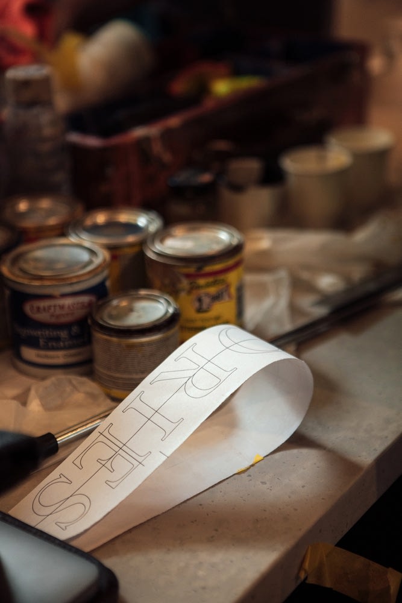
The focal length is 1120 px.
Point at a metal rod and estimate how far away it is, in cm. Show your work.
Position in the image: (81, 429)
Opposite edges: (57, 441), (111, 411)
Size in pixels = sqrt((111 - 57)^2 + (441 - 411)^2) = 62 px
Real size ≈ 4.0 cm
Depth = focal length * real size / size in pixels = 1120 * 4.0 / 62 = 72.3 cm
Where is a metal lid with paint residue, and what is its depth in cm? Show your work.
Position in the image: (195, 241)
Opposite edges: (147, 243), (242, 239)
Size in pixels = sqrt((242 - 147)^2 + (243 - 239)^2) = 95 px
Real size ≈ 7.1 cm
Depth = focal length * real size / size in pixels = 1120 * 7.1 / 95 = 83.7 cm
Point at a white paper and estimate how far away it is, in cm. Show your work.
Position in the image: (170, 429)
Opposite edges: (35, 525), (295, 359)
Size in pixels = sqrt((295 - 35)^2 + (525 - 359)^2) = 308 px
Real size ≈ 19.7 cm
Depth = focal length * real size / size in pixels = 1120 * 19.7 / 308 = 71.6 cm
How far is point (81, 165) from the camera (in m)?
0.96
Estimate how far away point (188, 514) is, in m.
0.68
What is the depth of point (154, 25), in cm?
120.4
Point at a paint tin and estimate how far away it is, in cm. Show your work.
Position in the image: (198, 272)
Opposite edges: (176, 224), (222, 323)
Size in pixels = sqrt((222 - 176)^2 + (323 - 224)^2) = 109 px
Real size ≈ 7.9 cm
Depth = focal length * real size / size in pixels = 1120 * 7.9 / 109 = 81.2 cm
